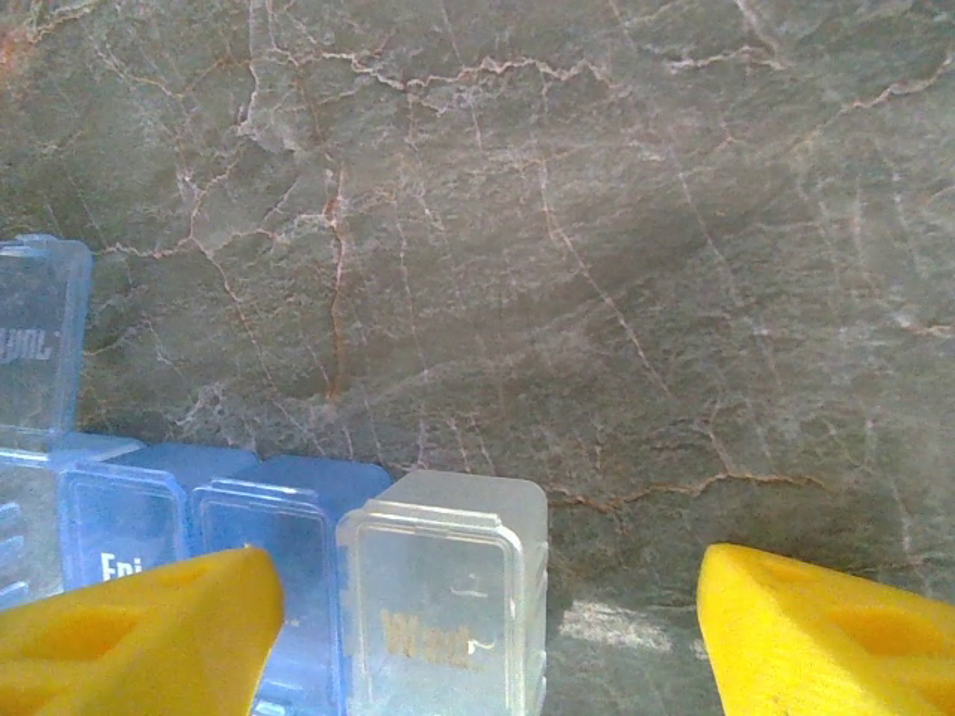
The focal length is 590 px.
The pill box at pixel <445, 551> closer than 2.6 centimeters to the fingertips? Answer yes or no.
Yes.
